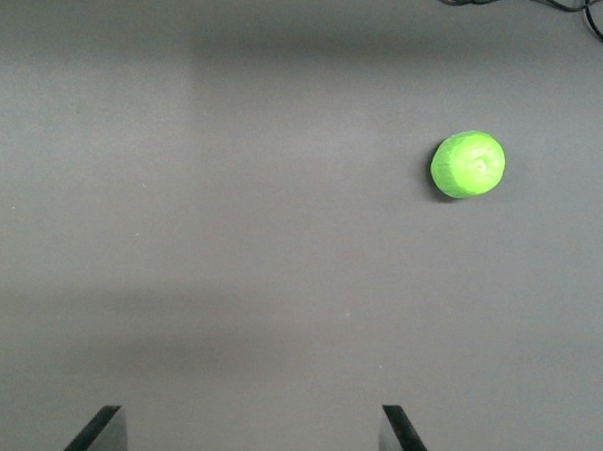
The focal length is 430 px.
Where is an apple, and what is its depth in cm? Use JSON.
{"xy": [468, 164], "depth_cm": 45.8}
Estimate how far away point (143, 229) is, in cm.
54.7
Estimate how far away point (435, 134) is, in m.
0.51
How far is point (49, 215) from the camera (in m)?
0.55
